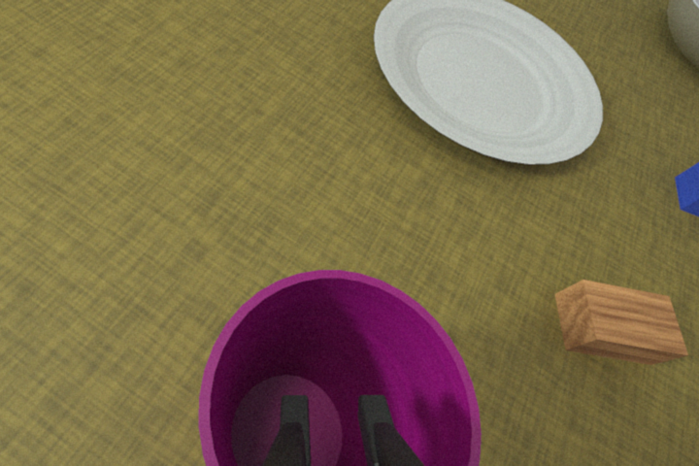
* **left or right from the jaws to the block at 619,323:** right
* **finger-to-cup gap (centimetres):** 7.9
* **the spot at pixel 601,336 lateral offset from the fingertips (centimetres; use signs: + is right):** +15.8
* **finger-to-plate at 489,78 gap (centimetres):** 33.7
